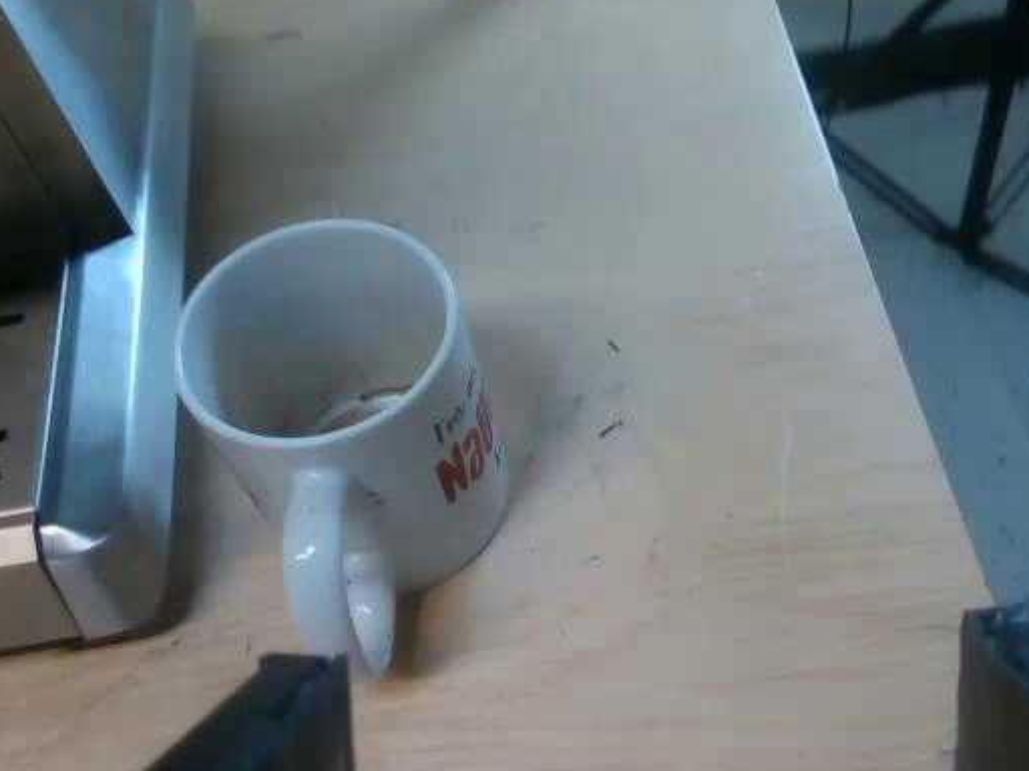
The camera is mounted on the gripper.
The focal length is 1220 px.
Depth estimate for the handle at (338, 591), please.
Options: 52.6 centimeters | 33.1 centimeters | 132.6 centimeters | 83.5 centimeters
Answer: 33.1 centimeters
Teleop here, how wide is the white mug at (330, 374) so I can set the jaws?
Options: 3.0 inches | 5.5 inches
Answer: 3.0 inches
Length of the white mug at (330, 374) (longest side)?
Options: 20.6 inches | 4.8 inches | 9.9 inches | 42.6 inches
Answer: 4.8 inches
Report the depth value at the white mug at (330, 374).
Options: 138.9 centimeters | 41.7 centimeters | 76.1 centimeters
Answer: 41.7 centimeters
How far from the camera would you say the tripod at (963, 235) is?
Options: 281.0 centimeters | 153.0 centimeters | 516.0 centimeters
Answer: 153.0 centimeters
